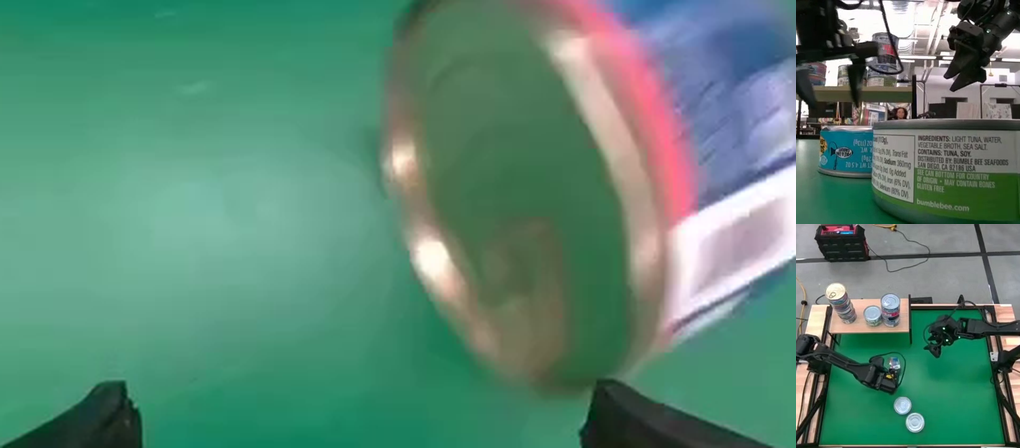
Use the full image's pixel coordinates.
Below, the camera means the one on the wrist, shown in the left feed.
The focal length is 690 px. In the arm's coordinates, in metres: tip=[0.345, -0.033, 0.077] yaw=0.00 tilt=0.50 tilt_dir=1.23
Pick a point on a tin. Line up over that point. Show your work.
Tin: pixel (605, 162)
Spot straight below the gripper: (289, 404)
Error right in the image: about 0.037 m
Error up in the image: about 0.041 m
Image right, in the arm's axes = (cos(yaw), sin(yaw)) = (cos(0.00), sin(0.00)) = (1.000, 0.000)
Image up, in the arm's axes = (-sin(yaw), cos(yaw)) = (0.000, 1.000)
Move = error right * image right + error up * image up = 0.037 * (1.000, 0.000) + 0.041 * (0.000, 1.000) = (0.037, 0.041) m
Target = tip + move = (0.345, -0.033) + (0.037, 0.041) = (0.382, 0.008) m
Length of the move = sqrt(0.037^2 + 0.041^2) = 0.055 m
Lined up before the move (within 0.02 m)? 0.055 >= 0.02, so no
